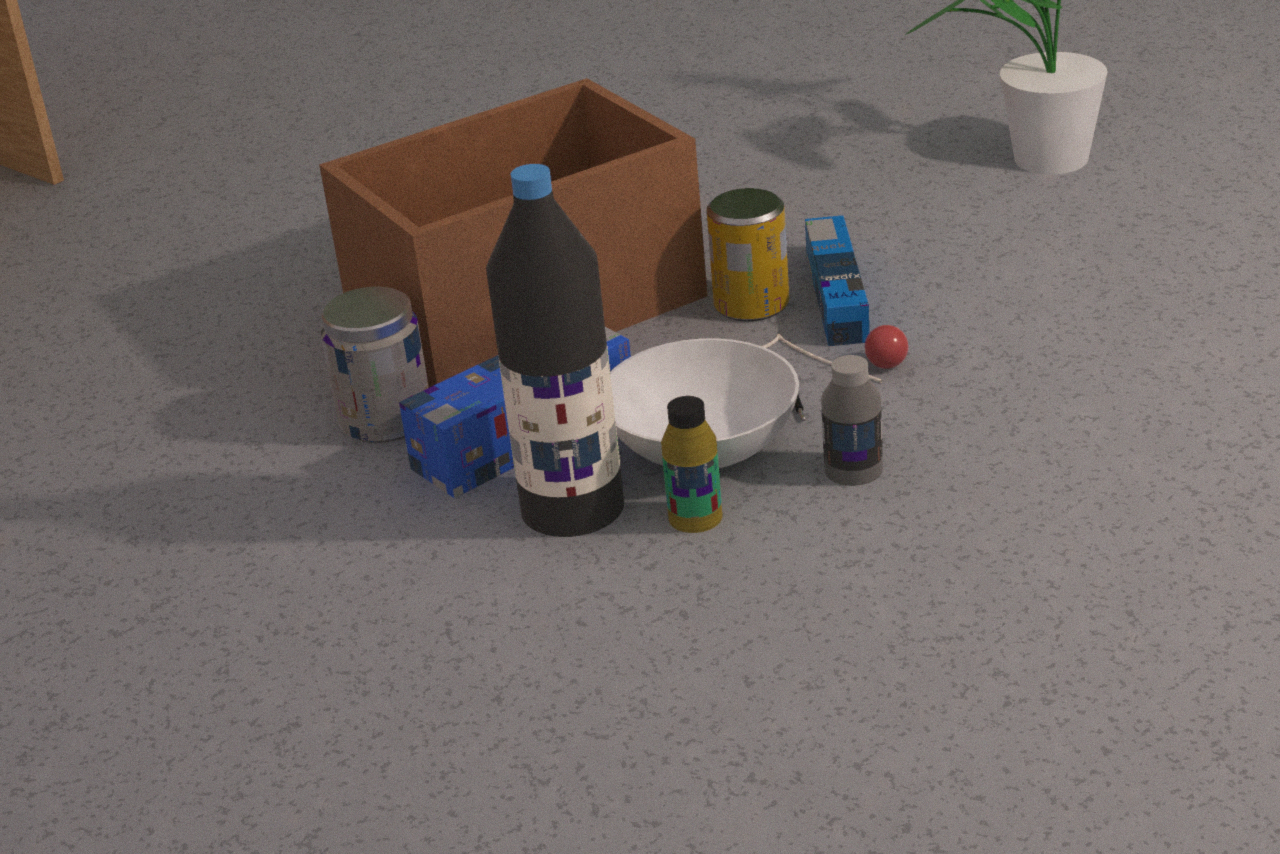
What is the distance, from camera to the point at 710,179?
2247 mm

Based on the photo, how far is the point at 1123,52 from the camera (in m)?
2.44

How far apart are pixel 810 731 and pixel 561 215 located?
438mm

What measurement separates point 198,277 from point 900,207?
74.2 centimetres

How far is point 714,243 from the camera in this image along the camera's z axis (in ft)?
6.37

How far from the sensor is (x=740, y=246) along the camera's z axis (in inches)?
75.78

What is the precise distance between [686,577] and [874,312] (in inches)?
17.63

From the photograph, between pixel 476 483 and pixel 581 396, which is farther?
pixel 476 483

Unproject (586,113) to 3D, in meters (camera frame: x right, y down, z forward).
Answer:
(-0.054, -0.319, 2.081)

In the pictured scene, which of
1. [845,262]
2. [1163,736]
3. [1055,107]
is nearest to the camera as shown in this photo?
[1163,736]

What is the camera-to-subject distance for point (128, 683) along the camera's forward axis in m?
1.58

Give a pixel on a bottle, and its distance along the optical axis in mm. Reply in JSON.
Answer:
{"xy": [691, 467], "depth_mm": 1647}

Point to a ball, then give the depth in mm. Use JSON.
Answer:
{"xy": [886, 346], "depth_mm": 1850}

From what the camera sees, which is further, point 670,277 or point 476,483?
point 670,277

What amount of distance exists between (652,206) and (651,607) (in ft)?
1.59

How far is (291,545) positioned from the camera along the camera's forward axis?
1.72m

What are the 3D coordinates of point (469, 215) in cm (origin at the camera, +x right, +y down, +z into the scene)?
(-15.3, -19.0, 183.3)

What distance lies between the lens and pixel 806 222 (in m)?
2.05

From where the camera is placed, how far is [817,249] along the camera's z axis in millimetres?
1995
